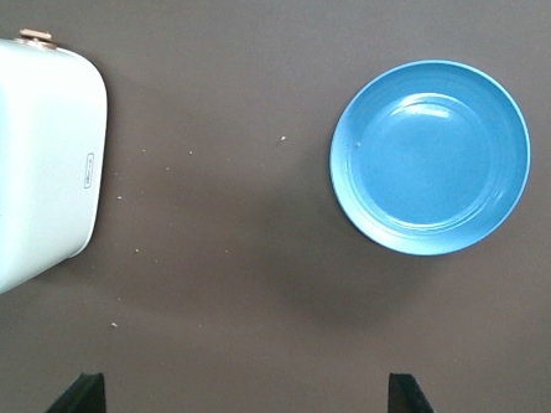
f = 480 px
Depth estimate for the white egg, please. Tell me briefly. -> I don't see any white egg in this image.
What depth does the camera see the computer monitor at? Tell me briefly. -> This photo doesn't show any computer monitor.
Checking: how far is the toaster from my camera right now? Tell me briefly. -> From the lens, the toaster is about 15.4 in away.
